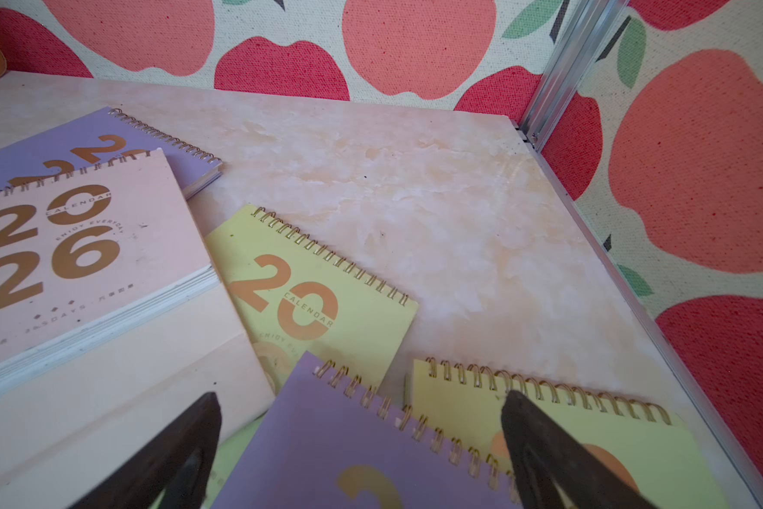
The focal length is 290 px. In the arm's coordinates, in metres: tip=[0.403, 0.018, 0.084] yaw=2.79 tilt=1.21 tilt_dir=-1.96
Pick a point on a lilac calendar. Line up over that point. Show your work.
Lilac calendar: at (337, 451)
Spot straight below the gripper: (349, 443)
Error right in the picture ≈ -0.005 m
Error up in the picture ≈ -0.003 m
Picture right, in the arm's axes = (cos(yaw), sin(yaw)) = (cos(2.79), sin(2.79)) = (-0.939, 0.344)
Picture up, in the arm's axes = (-sin(yaw), cos(yaw)) = (-0.344, -0.939)
Move = error right × picture right + error up × picture up = -0.005 × (-0.939, 0.344) + (-0.003) × (-0.344, -0.939) = (0.006, 0.001) m
Goal = tip + move = (0.403, 0.018) + (0.006, 0.001) = (0.409, 0.019) m
Length of the move = √(0.006² + 0.001²) = 0.006 m
Lined up already (within 0.02 m)? 0.006 < 0.02, so yes
